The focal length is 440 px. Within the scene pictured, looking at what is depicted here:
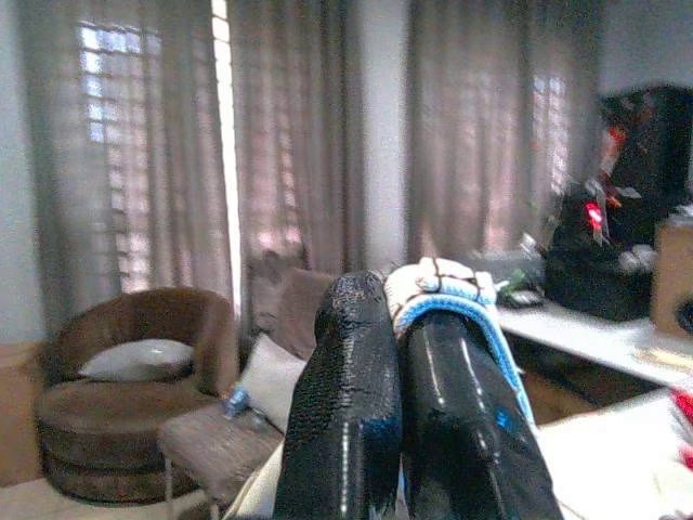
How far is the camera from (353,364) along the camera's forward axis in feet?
0.214

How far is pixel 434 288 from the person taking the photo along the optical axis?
0.272 feet

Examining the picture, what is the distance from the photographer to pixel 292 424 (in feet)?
0.209

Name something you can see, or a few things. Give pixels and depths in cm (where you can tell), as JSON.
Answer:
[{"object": "blue-edged white cloth", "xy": [443, 286], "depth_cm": 8.3}, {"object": "brown armchair", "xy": [130, 367]}]

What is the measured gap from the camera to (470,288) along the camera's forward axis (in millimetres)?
84

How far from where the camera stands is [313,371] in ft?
0.222

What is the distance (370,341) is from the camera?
0.069 metres

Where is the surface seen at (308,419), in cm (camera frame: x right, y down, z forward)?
(-0.6, 2.2, 6.2)

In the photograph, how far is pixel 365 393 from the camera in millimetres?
61

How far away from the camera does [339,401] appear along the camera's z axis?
6.1cm

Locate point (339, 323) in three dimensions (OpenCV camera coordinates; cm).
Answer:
(-0.2, 1.0, 7.3)
